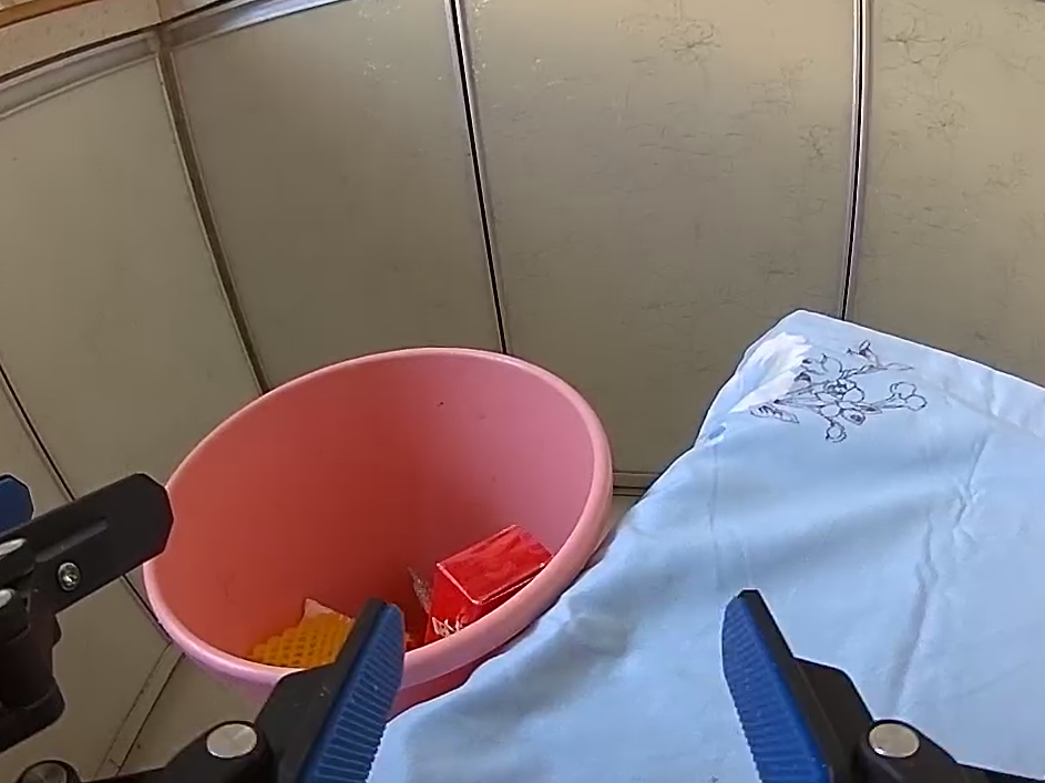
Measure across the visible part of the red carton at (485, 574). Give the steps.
Actual size ≈ 5.1 cm
Edge pixels: (428, 608), (541, 543)
Size in pixels = √((541 - 428)² + (608 - 543)²) = 130 px
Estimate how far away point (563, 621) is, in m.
0.228
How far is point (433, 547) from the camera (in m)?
0.442
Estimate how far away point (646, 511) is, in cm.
27.3
